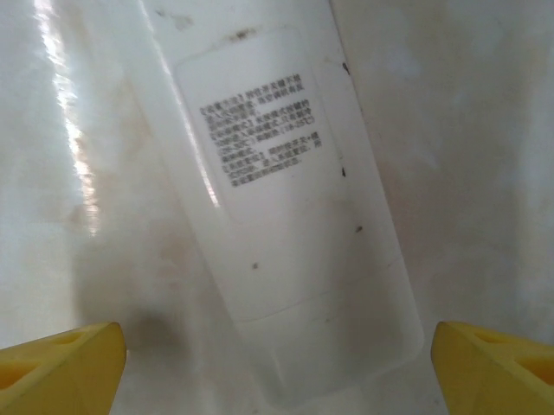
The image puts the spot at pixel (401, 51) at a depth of 10.3 centimetres.
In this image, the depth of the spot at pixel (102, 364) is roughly 8.3 centimetres.
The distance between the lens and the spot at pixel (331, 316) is 9.5 centimetres.
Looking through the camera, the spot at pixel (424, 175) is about 11.0 centimetres away.
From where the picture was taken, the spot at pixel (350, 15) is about 9.9 centimetres away.
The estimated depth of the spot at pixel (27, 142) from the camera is 9.1 centimetres.
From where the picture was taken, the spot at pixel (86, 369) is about 7.6 centimetres away.
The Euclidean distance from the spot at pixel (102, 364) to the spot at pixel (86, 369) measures 0.7 centimetres.
